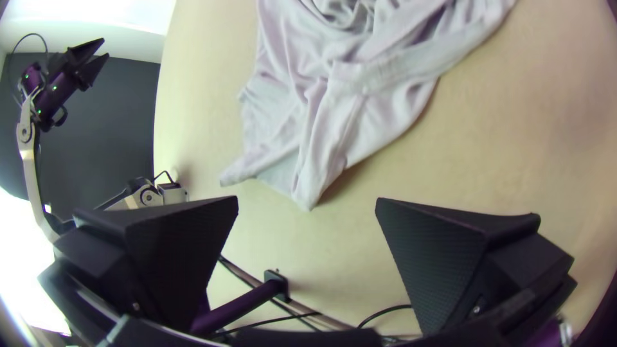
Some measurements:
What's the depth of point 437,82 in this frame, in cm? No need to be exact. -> Approximately 18 centimeters.
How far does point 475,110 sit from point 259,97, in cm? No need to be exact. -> About 28 centimeters apart.
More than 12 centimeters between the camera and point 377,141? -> Yes
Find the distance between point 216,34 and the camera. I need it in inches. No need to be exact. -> 16 inches.
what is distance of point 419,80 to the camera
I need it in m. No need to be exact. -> About 0.19 meters from the camera.
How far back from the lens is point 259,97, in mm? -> About 316 millimeters.
